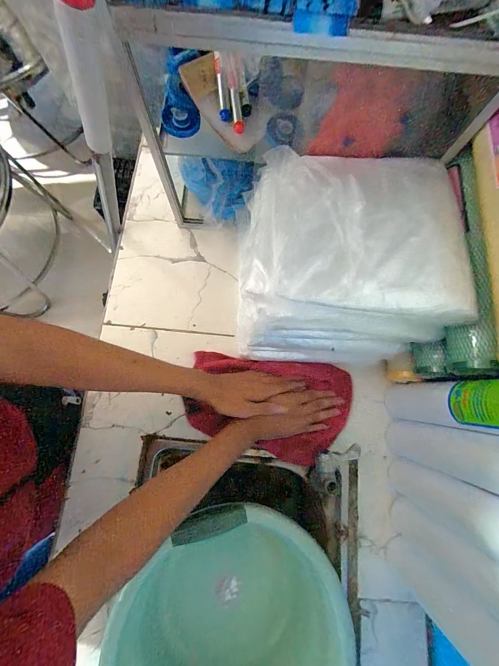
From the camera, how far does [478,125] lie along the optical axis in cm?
31.0

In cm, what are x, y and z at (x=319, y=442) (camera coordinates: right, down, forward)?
(12.0, 18.6, 45.5)

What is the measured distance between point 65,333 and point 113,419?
204 mm

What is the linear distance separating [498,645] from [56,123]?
78.13 inches

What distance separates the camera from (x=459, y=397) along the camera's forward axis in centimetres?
32.6

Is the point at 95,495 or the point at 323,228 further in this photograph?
the point at 95,495

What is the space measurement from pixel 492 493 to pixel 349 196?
37.3 cm

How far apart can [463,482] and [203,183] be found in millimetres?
595

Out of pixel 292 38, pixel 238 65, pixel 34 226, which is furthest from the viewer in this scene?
pixel 34 226

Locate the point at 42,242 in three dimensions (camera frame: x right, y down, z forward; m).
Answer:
(-1.139, -0.499, 1.470)

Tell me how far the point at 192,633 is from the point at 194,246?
2.340ft

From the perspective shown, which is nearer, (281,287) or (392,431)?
(281,287)

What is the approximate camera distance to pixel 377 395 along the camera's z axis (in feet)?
1.58

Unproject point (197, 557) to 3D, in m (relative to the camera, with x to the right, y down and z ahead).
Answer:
(-0.103, 0.443, 0.529)

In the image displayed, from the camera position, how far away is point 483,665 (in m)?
0.27

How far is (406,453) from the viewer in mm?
437

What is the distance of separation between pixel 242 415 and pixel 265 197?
0.32m

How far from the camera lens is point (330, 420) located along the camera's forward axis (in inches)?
18.34

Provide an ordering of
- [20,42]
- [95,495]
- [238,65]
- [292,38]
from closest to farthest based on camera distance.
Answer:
[292,38] < [238,65] < [95,495] < [20,42]

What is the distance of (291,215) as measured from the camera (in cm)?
33.2

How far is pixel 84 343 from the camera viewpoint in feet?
1.10

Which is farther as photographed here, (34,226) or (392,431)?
(34,226)

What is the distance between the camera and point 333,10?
0.22 metres
